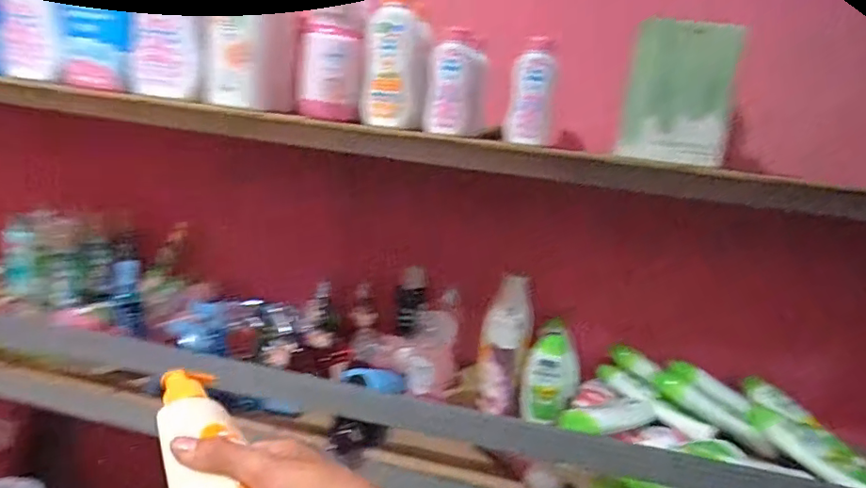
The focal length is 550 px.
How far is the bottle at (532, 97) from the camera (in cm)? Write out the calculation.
Endpoints: (536, 36), (525, 144)
Actual size ≈ 13.0 cm
Size in pixels = √((536 - 525)² + (144 - 36)²) = 109 px
Depth = focal length · actual size / size in pixels = 550 · 13.0 / 109 = 65.6 cm
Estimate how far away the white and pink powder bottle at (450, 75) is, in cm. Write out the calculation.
Endpoints: (457, 26), (452, 135)
Actual size ≈ 13.3 cm
Size in pixels = √((457 - 452)² + (135 - 26)²) = 109 px
Depth = focal length · actual size / size in pixels = 550 · 13.3 / 109 = 67.1 cm
